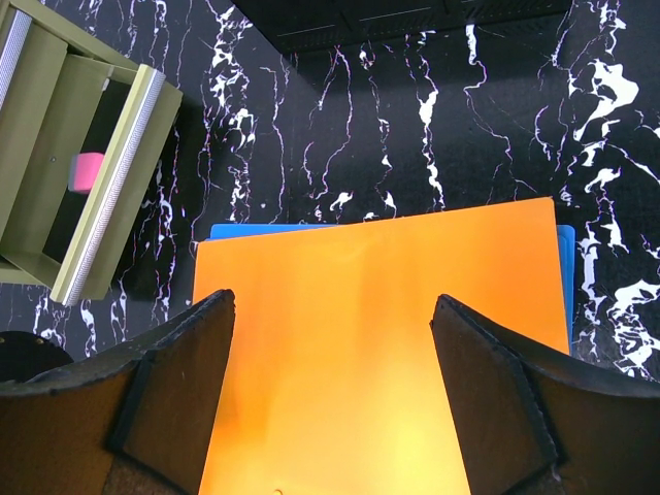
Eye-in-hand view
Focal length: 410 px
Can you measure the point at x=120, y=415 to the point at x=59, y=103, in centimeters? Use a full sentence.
The segment joining the point at x=120, y=415 and the point at x=59, y=103 has a length of 49.5 centimeters.

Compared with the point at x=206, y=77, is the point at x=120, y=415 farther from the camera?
no

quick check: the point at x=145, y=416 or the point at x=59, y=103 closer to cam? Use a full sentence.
Depth-wise, of the point at x=145, y=416 and the point at x=59, y=103, the nearer is the point at x=145, y=416.

